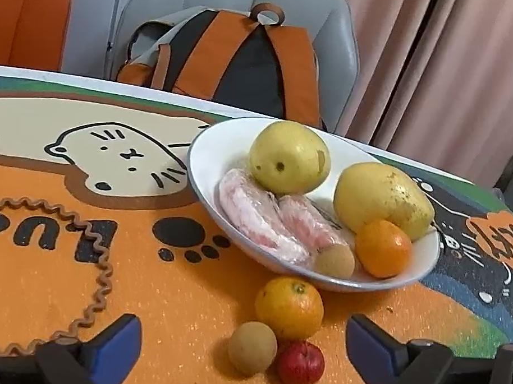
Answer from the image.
For the red fruit at (301,360) to get to the white plate at (220,147), it must be dragged across the image to the left.
Pushing the red fruit at (301,360) to the backpack at (257,64) moves it, in depth from the camera, farther
Vertical direction in the photo, the backpack at (257,64) to the small round tan-brown fruit at (254,342): down.
the small round tan-brown fruit at (254,342) is the destination; in depth from the camera, the white plate at (220,147) goes closer
